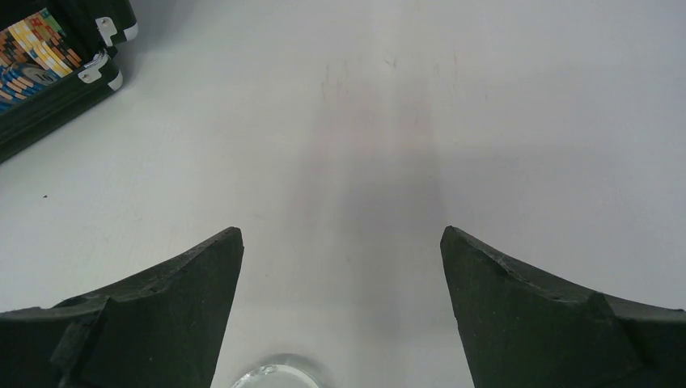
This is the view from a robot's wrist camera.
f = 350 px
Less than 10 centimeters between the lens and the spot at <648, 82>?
No
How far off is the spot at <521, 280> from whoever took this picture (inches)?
3.4
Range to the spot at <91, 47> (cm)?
29.3
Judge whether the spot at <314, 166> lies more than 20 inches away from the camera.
No
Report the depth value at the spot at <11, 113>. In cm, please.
26.0
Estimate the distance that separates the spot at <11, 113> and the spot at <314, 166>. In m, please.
0.233
